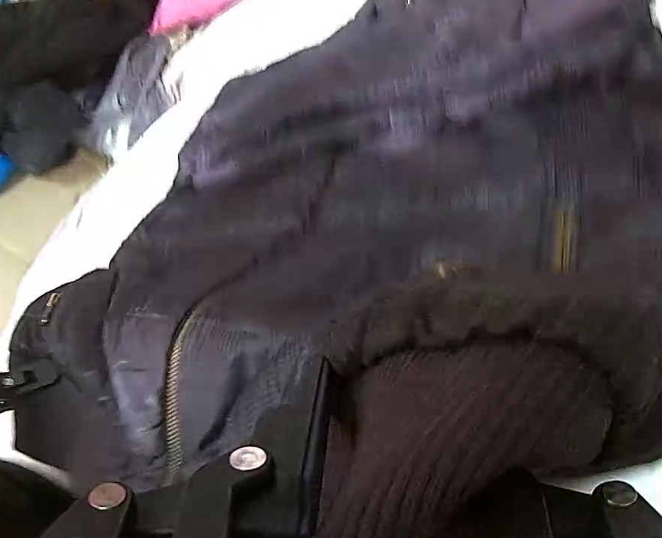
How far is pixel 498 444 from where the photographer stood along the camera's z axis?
0.254ft

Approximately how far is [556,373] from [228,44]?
83.1 centimetres

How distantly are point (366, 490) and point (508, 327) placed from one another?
0.147 ft

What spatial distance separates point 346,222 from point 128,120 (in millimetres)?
712

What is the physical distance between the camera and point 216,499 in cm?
7.0

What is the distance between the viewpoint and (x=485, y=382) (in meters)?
0.086

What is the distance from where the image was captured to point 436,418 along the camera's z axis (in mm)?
83

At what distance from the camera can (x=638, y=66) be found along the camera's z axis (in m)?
0.228

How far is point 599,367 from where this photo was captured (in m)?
0.090

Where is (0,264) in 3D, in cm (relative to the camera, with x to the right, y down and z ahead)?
(-59.0, 0.1, 67.3)

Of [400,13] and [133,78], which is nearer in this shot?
[400,13]

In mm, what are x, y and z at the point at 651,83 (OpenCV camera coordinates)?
(199, -114, 221)

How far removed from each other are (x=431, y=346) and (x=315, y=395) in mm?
28

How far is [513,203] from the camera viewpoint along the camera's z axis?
24.0 centimetres

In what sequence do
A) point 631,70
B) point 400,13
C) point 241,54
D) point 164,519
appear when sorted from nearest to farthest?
point 164,519
point 631,70
point 400,13
point 241,54

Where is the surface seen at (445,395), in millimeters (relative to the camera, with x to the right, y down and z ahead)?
(22, 25, 86)

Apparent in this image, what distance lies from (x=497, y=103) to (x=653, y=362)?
22.5 centimetres

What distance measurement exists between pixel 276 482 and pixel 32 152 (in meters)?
0.868

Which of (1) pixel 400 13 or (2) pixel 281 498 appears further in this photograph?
(1) pixel 400 13

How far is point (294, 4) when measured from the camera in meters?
0.685

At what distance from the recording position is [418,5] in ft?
1.416

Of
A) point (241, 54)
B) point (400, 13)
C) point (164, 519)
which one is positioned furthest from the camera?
point (241, 54)

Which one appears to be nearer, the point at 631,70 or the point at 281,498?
the point at 281,498
